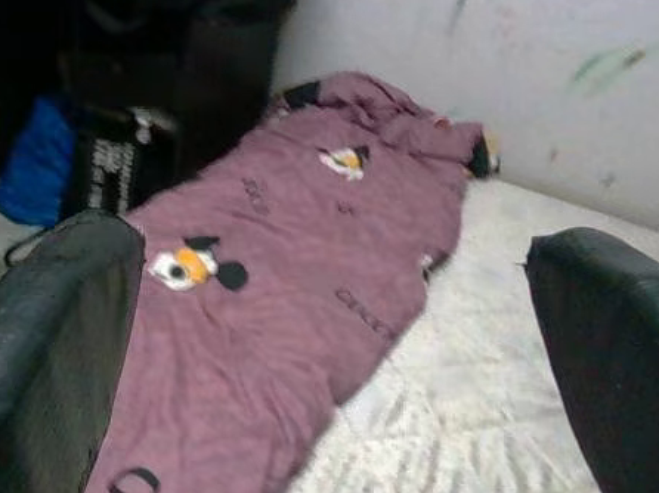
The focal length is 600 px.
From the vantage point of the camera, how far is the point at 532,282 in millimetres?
108

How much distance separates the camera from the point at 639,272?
80mm

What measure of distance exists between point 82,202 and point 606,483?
136.2 centimetres

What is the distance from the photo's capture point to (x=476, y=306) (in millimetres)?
877

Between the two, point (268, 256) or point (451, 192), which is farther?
point (451, 192)

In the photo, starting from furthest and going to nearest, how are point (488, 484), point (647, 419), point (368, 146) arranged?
1. point (368, 146)
2. point (488, 484)
3. point (647, 419)

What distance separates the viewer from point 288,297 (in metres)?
0.76

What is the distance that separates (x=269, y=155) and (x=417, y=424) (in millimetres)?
591

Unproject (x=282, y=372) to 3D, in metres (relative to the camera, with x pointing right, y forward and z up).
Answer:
(-0.050, 0.636, -0.132)

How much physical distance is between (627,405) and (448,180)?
3.637ft

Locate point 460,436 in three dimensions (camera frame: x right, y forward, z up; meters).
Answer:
(0.137, 0.655, -0.200)

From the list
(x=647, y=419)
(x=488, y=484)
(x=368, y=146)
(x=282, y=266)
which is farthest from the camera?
(x=368, y=146)

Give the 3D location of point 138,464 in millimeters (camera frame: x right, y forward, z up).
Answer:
(-163, 509, -185)

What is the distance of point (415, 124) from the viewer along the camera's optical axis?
1.27 meters

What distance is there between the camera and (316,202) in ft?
3.22

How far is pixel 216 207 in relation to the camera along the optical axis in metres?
0.91

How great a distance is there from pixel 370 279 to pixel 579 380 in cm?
74.1

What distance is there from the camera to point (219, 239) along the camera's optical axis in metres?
0.84

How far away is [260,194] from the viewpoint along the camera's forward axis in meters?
0.97

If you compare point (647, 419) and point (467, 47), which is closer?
point (647, 419)

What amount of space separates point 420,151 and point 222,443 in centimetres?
82.8

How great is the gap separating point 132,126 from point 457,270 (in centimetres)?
72.7
